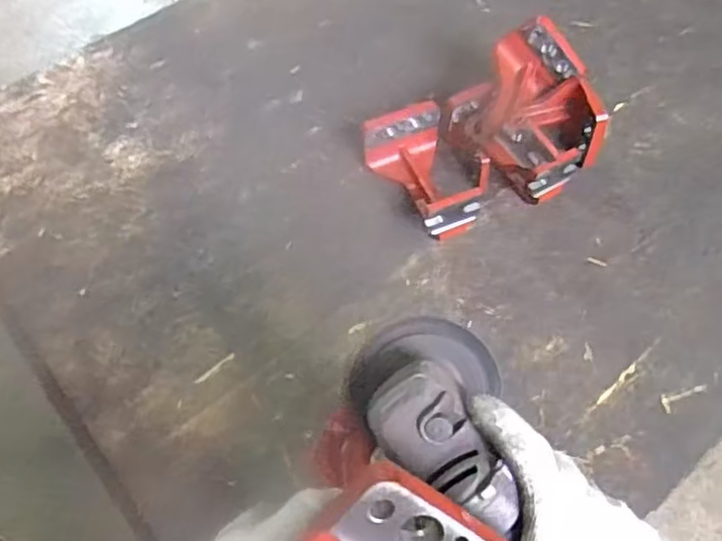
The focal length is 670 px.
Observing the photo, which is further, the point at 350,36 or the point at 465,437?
the point at 350,36

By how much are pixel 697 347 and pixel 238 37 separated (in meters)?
0.776

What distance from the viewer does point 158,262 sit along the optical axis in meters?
0.853

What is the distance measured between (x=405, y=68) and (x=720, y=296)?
0.541 metres

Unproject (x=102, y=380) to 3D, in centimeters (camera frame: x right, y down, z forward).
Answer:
(-28.4, 12.1, 76.5)

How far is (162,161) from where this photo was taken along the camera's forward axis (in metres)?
0.936

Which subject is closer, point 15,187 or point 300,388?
point 300,388

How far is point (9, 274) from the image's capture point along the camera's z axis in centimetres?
84.5

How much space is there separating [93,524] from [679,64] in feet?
3.406

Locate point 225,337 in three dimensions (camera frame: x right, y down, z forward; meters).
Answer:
(-0.156, 0.078, 0.794)

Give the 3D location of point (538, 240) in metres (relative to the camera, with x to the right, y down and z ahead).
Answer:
(0.227, -0.038, 0.849)

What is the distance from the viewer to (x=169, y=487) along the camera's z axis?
695 millimetres

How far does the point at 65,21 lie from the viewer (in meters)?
1.272

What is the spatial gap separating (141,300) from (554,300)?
496mm

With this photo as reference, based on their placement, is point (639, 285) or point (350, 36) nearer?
point (639, 285)

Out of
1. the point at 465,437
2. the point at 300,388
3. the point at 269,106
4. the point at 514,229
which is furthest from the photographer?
the point at 269,106

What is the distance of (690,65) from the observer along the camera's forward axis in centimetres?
101.3

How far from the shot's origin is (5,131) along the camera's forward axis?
3.177ft

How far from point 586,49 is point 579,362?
0.523 m

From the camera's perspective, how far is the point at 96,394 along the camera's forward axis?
2.478 feet

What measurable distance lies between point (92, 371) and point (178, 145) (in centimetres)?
33.9

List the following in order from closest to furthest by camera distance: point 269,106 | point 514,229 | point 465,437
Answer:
point 465,437 → point 514,229 → point 269,106

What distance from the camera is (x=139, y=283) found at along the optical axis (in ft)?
2.745
